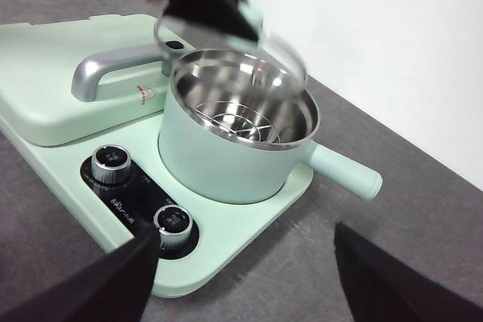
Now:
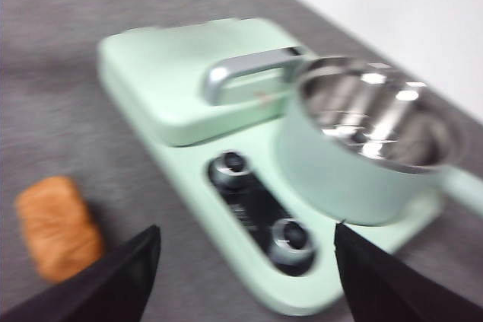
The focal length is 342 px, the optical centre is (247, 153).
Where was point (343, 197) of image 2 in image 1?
[221, 180]
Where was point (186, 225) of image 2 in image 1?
[69, 227]
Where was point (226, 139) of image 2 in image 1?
[105, 136]
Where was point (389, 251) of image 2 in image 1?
[266, 224]
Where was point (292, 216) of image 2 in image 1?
[174, 203]
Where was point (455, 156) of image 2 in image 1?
[311, 130]
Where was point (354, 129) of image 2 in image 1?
[233, 117]
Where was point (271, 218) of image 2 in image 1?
[153, 208]
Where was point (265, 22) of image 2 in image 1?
[148, 18]
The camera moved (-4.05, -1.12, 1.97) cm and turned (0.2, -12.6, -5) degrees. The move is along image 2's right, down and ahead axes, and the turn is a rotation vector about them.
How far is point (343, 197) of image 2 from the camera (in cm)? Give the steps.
Match in image 1: (221, 180)
Lens distortion: small
With the camera's turn undone = (221, 180) rotated by (-0.2, 12.6, 5) degrees = (294, 182)
Parallax in x = 294 - 343 = -49 px
Pixels from centre = 294 - 247 = 47 px
Depth = (focal length · move right - pixels from centre · move ahead) / parallax = (342 · (-4.05) - 47 · 1.97) / (-49) = (-1385.1 - 92.59) / (-49) = -1477.69 / (-49) = 30.2 cm
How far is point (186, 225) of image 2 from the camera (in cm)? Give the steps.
Match in image 1: (69, 227)
Lens distortion: small
With the camera's turn undone = (69, 227) rotated by (-0.2, 12.6, 5) degrees = (151, 211)
Parallax in x = 151 - 186 = -35 px
Pixels from centre = 151 - 247 = -96 px
Depth = (focal length · move right - pixels from centre · move ahead) / parallax = (342 · (-4.05) - (-96) · 1.97) / (-35) = (-1385.1 - (-189.12)) / (-35) = -1195.98 / (-35) = 34.2 cm
